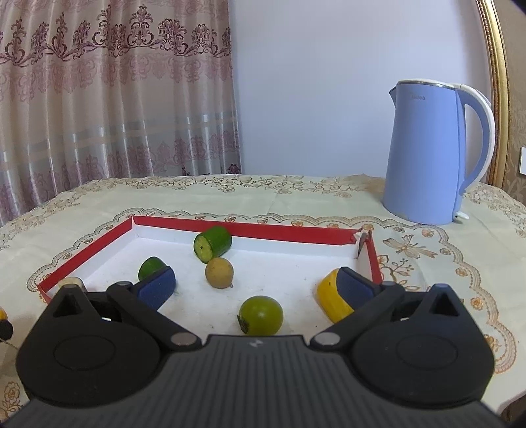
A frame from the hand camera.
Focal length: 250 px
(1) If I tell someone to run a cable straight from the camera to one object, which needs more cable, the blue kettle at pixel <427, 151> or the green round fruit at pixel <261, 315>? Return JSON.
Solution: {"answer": "the blue kettle"}
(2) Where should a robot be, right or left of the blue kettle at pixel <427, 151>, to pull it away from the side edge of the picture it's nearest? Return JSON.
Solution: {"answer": "left"}
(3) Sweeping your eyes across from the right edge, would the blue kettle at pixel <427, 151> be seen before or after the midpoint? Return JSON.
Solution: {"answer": "before"}
